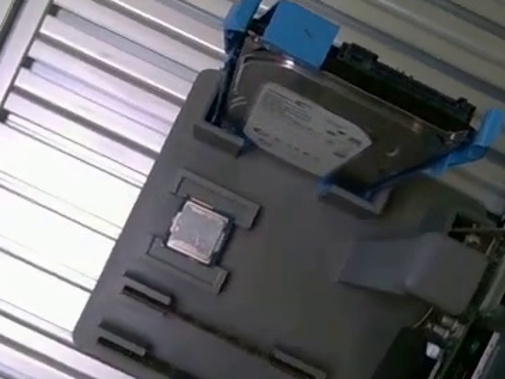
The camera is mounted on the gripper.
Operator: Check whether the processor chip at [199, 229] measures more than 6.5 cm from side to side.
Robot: Nope
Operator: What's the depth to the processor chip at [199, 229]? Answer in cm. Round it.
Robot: It's about 36 cm away.
